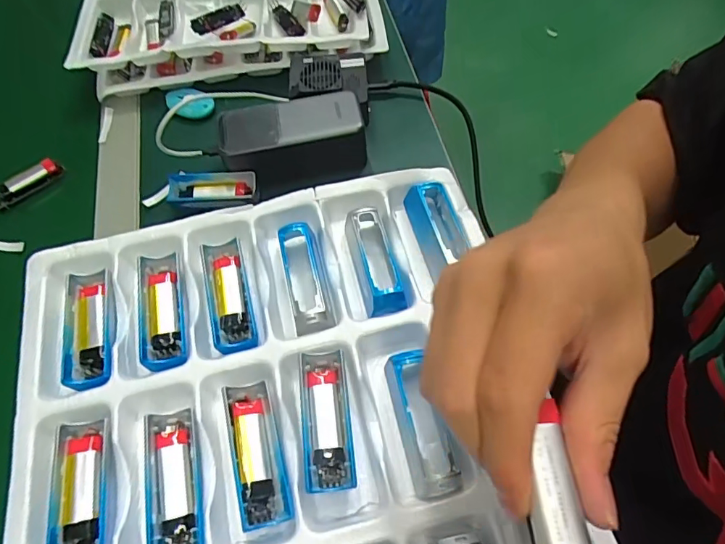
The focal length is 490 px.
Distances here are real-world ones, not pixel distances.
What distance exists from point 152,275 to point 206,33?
277mm

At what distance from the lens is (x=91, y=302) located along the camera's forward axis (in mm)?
334

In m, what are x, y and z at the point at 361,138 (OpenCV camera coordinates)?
(-0.001, -0.119, 0.434)

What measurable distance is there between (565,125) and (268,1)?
1.003 meters

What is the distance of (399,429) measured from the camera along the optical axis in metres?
0.300

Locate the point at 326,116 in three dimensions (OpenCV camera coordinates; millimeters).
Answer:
(-31, -135, 425)

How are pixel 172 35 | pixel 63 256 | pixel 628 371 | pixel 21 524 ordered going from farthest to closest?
pixel 172 35 → pixel 63 256 → pixel 21 524 → pixel 628 371

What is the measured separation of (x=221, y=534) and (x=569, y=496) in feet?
0.658

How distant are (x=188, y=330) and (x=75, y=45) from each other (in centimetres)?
37.1

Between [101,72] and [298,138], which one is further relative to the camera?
[101,72]

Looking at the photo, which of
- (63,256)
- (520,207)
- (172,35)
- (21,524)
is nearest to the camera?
(21,524)

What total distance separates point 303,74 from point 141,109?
183 mm

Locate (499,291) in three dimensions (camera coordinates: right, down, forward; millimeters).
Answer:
(46, 6, 165)

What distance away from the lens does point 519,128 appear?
1232mm

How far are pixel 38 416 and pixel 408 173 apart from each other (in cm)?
29.1

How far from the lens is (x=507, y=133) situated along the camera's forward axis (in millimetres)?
1221

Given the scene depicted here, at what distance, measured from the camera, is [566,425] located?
0.169 meters

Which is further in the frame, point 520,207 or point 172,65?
point 520,207

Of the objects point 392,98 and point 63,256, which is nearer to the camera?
point 63,256

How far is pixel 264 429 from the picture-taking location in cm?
29.4

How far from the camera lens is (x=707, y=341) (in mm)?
274

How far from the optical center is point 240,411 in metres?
0.293

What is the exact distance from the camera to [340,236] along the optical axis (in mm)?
371
